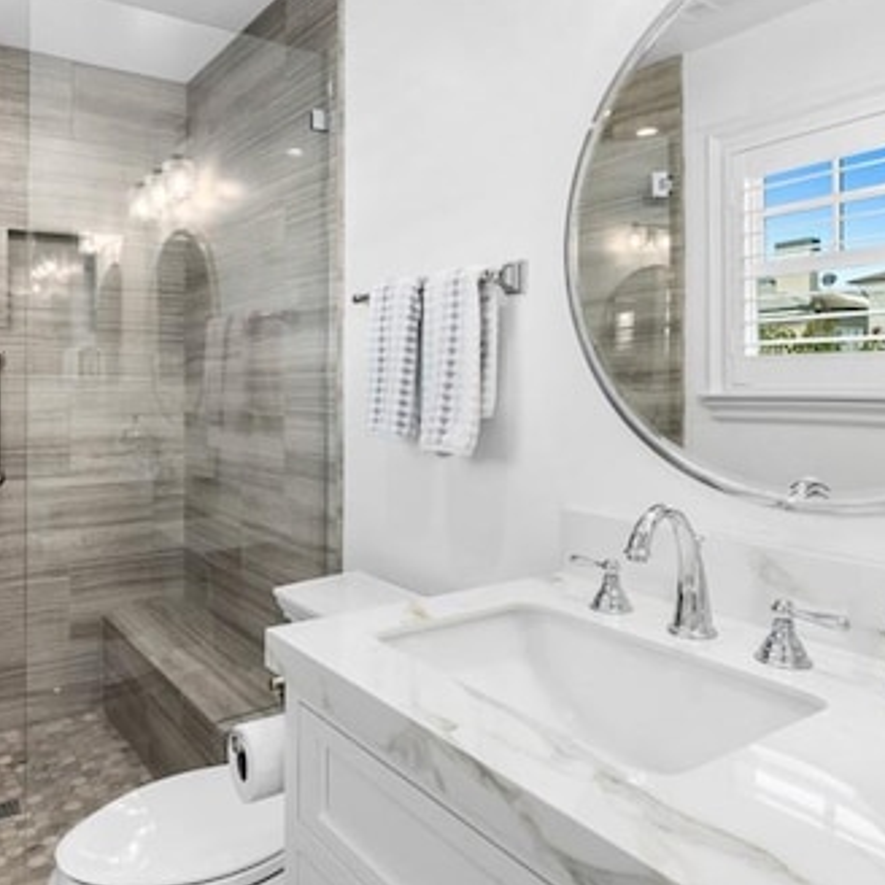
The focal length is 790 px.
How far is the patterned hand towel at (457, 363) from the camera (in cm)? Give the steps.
Opposite edges: (461, 269), (456, 457)
True span ≈ 38.7 cm
Apparent span = √((461 − 456)² + (457 − 269)²) = 188 px
Depth = focal length × true span / apparent span = 790 × 38.7 / 188 = 162.6 cm
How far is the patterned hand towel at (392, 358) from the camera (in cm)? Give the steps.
Opposite edges: (400, 278), (394, 437)
True span ≈ 35.3 cm
Apparent span = √((400 − 394)² + (437 − 278)²) = 159 px
Depth = focal length × true span / apparent span = 790 × 35.3 / 159 = 175.4 cm
